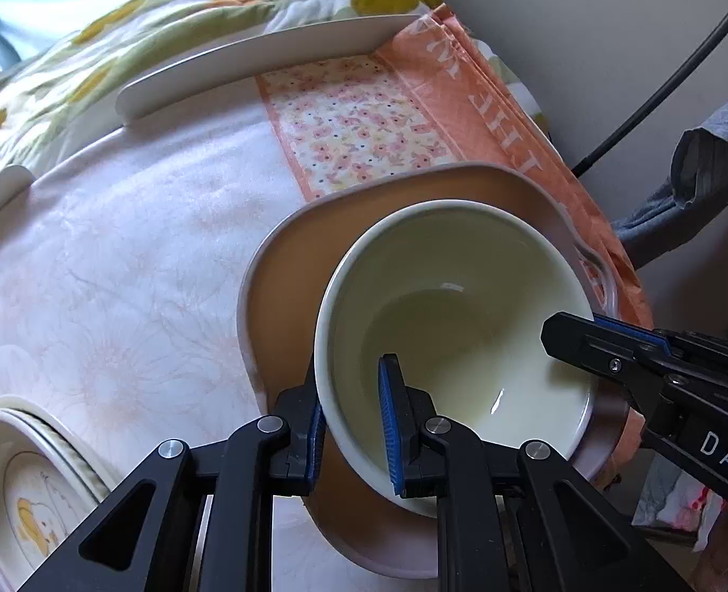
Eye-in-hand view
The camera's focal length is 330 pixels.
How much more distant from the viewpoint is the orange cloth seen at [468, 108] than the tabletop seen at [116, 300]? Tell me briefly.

Looks like 45 mm.

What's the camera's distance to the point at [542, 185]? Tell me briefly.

174 mm or so.

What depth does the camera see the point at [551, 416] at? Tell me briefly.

Maybe 113 mm.

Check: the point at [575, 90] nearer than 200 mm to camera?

No.

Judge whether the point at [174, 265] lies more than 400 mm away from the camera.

No.

